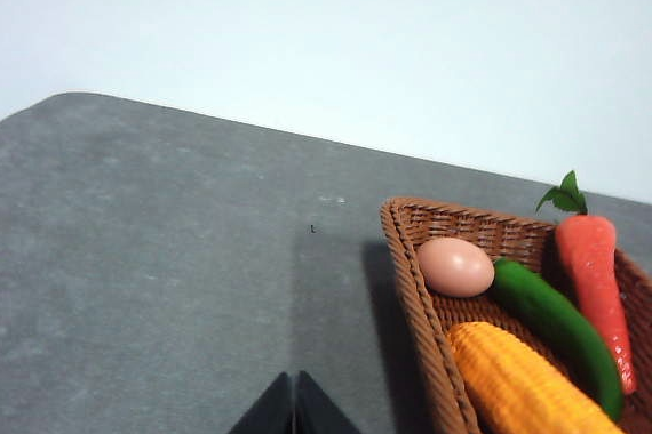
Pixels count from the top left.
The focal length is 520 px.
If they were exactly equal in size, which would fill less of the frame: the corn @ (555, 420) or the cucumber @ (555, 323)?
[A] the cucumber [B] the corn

[A] the cucumber

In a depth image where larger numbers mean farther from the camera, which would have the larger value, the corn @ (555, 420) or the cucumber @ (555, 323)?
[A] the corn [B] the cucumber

[B] the cucumber

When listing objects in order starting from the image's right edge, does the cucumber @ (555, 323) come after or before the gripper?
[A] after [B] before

[B] before

